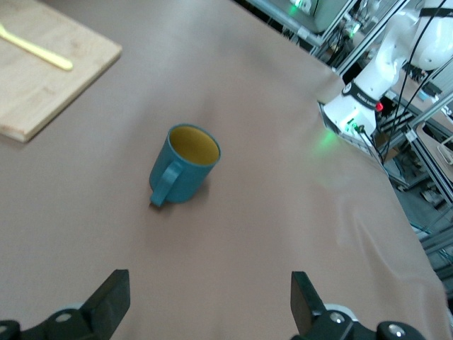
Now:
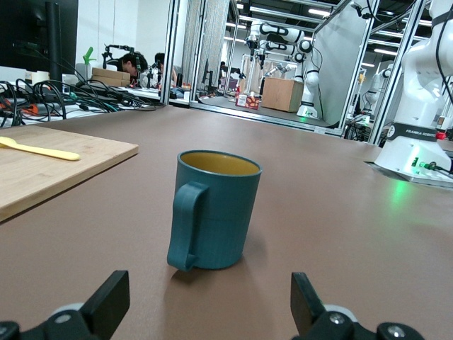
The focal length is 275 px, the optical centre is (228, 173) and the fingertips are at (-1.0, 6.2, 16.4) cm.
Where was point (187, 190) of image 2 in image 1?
[169, 174]
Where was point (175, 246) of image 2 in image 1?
[156, 195]
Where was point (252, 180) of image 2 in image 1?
[211, 166]
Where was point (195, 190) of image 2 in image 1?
[174, 174]
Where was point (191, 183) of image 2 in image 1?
[173, 165]
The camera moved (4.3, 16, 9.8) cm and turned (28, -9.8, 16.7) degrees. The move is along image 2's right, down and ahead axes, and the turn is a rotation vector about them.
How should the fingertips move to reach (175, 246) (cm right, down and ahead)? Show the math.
Match in image 1: (156, 195)
Lens distortion: small
Corrected for the turn = (156, 195) rotated by (-28, 9.8, -16.7) degrees = (229, 362)
Parallax in y = 362 - 246 = 116 px
Pixels from centre = 362 - 173 = 189 px
Depth = (focal length * move down - pixels from centre * move ahead) / parallax = (275 * 16 - 189 * 9.8) / 116 = (4400 - 1852.2) / 116 = 2547.8 / 116 = 22.0 cm
Right of the camera = (x - centre x) * depth / focal length = (175 - 228) * 22.0 / 275 = -4.2 cm
Down from the camera = (y - centre y) * depth / focal length = (246 - 173) * 22.0 / 275 = 5.8 cm
From the fingertips = (right, down, depth) - fingertips = (-4.2, 5.8, 22.0) - (-1.0, 6.2, 16.4) = (-3.2, -0.4, 5.6) cm
Would closing now pinch that exact spot? no
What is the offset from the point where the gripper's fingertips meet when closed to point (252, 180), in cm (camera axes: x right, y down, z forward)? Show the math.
Match in image 1: (211, 166)
Lens distortion: small
Corrected for the turn = (211, 166) rotated by (-28, 9.8, -16.7) degrees = (279, 308)
Parallax in y = 308 - 180 = 128 px
Pixels from centre = 308 - 173 = 135 px
Depth = (focal length * move down - pixels from centre * move ahead) / parallax = (275 * 16 - 135 * 9.8) / 128 = (4400 - 1323) / 128 = 3077 / 128 = 24.0 cm
Right of the camera = (x - centre x) * depth / focal length = (252 - 228) * 24.0 / 275 = 2.1 cm
Down from the camera = (y - centre y) * depth / focal length = (180 - 173) * 24.0 / 275 = 0.6 cm
From the fingertips = (right, down, depth) - fingertips = (2.1, 0.6, 24.0) - (-1.0, 6.2, 16.4) = (3.1, -5.6, 7.6) cm
Would closing now pinch that exact spot? no
